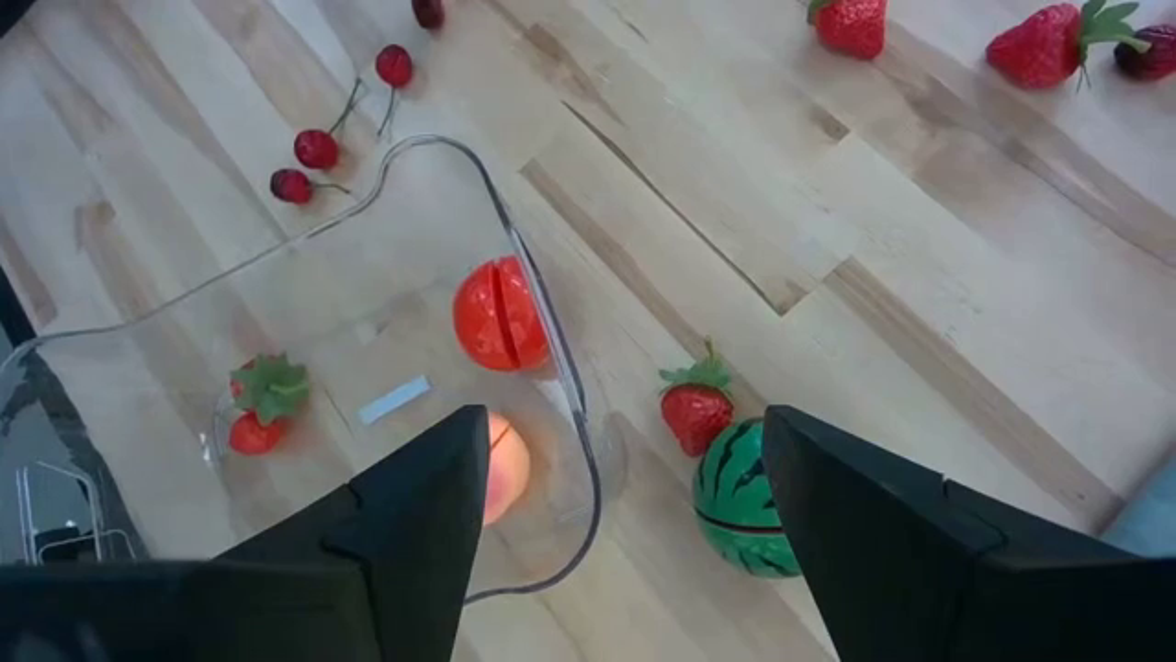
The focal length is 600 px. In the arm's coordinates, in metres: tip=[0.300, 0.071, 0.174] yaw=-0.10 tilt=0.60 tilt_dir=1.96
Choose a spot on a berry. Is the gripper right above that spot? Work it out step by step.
Berry: pixel (1149, 65)
Going straight down, the gripper lands at: (719, 428)
Error right in the picture ≈ 0.183 m
Error up in the picture ≈ 0.155 m
Picture right, in the arm's axes = (cos(yaw), sin(yaw)) = (cos(-0.10), sin(-0.10)) = (0.995, -0.100)
Picture up, in the arm's axes = (-sin(yaw), cos(yaw)) = (0.100, 0.995)
Move = error right × picture right + error up × picture up = 0.183 × (0.995, -0.100) + 0.155 × (0.100, 0.995) = (0.198, 0.136) m
Target = tip + move = (0.300, 0.071) + (0.198, 0.136) = (0.498, 0.207) m
Distance to move = √(0.198² + 0.136²) = 0.240 m
Lined up (within 0.02 m)? 0.240 ≥ 0.02, so no
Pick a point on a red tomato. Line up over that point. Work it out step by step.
Red tomato: pixel (497, 315)
Going straight down, the gripper lands at: (719, 428)
Error right in the picture ≈ -0.091 m
Error up in the picture ≈ 0.048 m
Picture right, in the arm's axes = (cos(yaw), sin(yaw)) = (cos(-0.10), sin(-0.10)) = (0.995, -0.100)
Picture up, in the arm's axes = (-sin(yaw), cos(yaw)) = (0.100, 0.995)
Move = error right × picture right + error up × picture up = -0.091 × (0.995, -0.100) + 0.048 × (0.100, 0.995) = (-0.086, 0.057) m
Target = tip + move = (0.300, 0.071) + (-0.086, 0.057) = (0.214, 0.128) m
Distance to move = √((-0.086)² + 0.057²) = 0.103 m
Lined up before moving (within 0.02 m)? 0.103 ≥ 0.02, so no
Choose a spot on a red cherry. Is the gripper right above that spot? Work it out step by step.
Red cherry: pixel (316, 148)
Going straight down, the gripper lands at: (719, 428)
Error right in the picture ≈ -0.228 m
Error up in the picture ≈ 0.162 m
Picture right, in the arm's axes = (cos(yaw), sin(yaw)) = (cos(-0.10), sin(-0.10)) = (0.995, -0.100)
Picture up, in the arm's axes = (-sin(yaw), cos(yaw)) = (0.100, 0.995)
Move = error right × picture right + error up × picture up = -0.228 × (0.995, -0.100) + 0.162 × (0.100, 0.995) = (-0.211, 0.184) m
Target = tip + move = (0.300, 0.071) + (-0.211, 0.184) = (0.089, 0.255) m
Distance to move = √((-0.211)² + 0.184²) = 0.280 m
Lined up (within 0.02 m)? 0.280 ≥ 0.02, so no
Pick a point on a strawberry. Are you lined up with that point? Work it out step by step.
Strawberry: pixel (855, 34)
Going straight down, the gripper lands at: (719, 428)
Error right in the picture ≈ 0.067 m
Error up in the picture ≈ 0.183 m
Picture right, in the arm's axes = (cos(yaw), sin(yaw)) = (cos(-0.10), sin(-0.10)) = (0.995, -0.100)
Picture up, in the arm's axes = (-sin(yaw), cos(yaw)) = (0.100, 0.995)
Move = error right × picture right + error up × picture up = 0.067 × (0.995, -0.100) + 0.183 × (0.100, 0.995) = (0.085, 0.175) m
Target = tip + move = (0.300, 0.071) + (0.085, 0.175) = (0.385, 0.246) m
Distance to move = √(0.085² + 0.175²) = 0.195 m
Lined up (within 0.02 m)? 0.195 ≥ 0.02, so no
